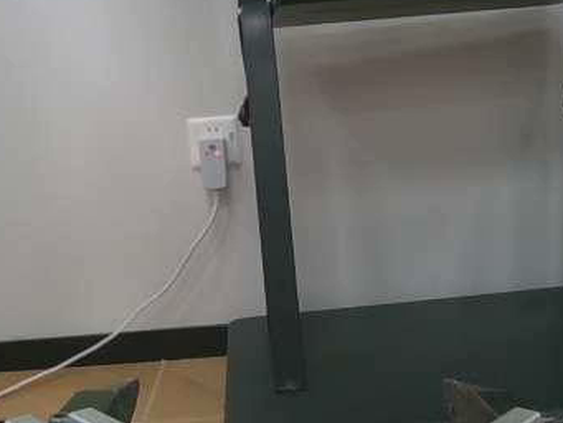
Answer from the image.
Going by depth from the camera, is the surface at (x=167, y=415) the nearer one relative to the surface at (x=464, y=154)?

yes

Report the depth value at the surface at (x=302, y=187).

It's about 1.139 meters away.

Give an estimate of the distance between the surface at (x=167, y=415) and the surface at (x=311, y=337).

roughly 0.254 meters

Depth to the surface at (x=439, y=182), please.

About 1.148 meters from the camera.

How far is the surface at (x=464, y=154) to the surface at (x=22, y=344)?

They're about 0.873 meters apart.

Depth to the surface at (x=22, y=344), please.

Around 1.175 meters.

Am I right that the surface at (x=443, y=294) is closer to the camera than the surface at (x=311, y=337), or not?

no

